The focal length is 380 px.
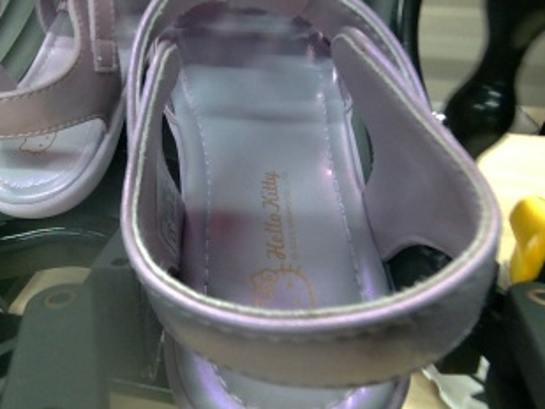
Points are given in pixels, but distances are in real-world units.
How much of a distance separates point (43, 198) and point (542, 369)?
152 mm

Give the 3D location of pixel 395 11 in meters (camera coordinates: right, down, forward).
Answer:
(0.063, -0.099, 0.201)

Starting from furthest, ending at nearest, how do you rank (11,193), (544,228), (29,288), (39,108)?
(29,288)
(544,228)
(11,193)
(39,108)

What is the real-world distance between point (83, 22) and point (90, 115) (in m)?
0.03

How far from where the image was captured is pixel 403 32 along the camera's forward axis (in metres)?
0.19

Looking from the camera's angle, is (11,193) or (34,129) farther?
(11,193)

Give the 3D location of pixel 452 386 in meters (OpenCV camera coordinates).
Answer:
(0.095, 0.098, 0.213)

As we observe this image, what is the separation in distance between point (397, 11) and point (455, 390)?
0.20 m

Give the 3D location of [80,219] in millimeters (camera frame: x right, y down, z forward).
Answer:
(-76, 6, 145)

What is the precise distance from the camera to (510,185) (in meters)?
0.38

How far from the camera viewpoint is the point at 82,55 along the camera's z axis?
12.3cm

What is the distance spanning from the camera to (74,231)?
0.469 ft

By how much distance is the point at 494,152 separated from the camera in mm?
432

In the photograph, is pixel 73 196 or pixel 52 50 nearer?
pixel 73 196

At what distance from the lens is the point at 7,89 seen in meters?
0.16

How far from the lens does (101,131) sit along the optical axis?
0.15m

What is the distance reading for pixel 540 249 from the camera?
17.0 centimetres

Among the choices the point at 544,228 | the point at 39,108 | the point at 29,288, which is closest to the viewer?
the point at 39,108

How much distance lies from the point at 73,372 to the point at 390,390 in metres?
0.06

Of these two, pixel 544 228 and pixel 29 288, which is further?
pixel 29 288

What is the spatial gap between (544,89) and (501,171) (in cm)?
155.7

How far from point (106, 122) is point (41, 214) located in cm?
4.4

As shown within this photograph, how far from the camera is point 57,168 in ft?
0.48
